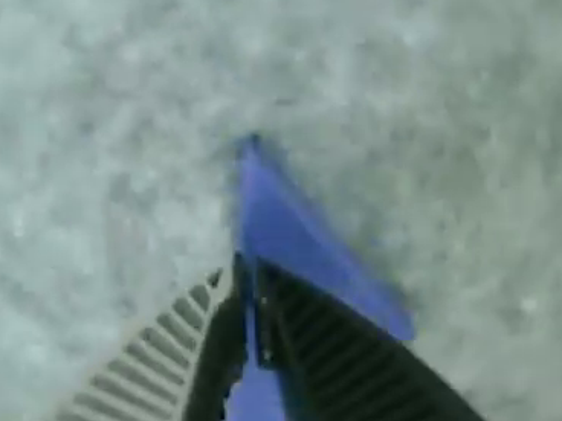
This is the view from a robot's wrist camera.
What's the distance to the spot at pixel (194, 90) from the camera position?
111 mm
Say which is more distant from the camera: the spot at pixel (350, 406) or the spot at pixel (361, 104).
The spot at pixel (361, 104)
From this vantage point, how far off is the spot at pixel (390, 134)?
117 mm
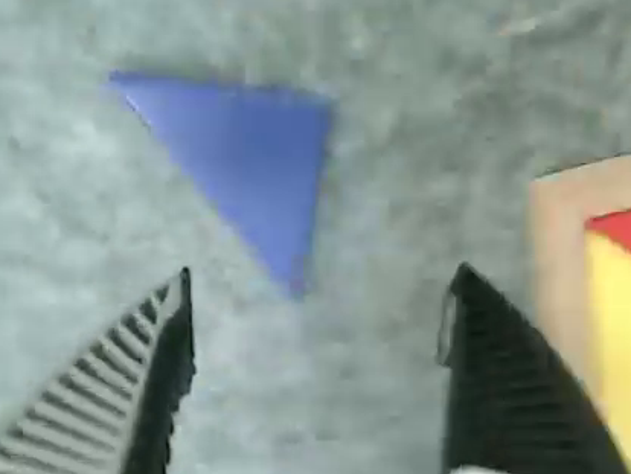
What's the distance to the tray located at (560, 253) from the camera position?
164 mm
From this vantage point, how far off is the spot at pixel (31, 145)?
151 mm
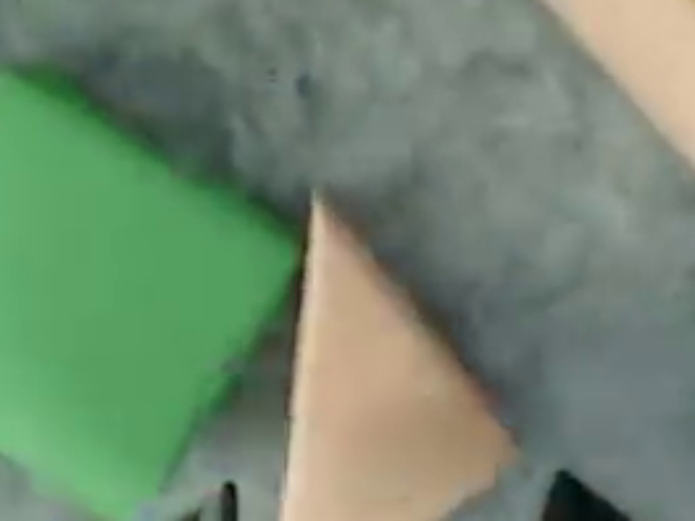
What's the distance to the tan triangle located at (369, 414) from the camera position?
123 mm
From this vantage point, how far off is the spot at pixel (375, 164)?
125 mm
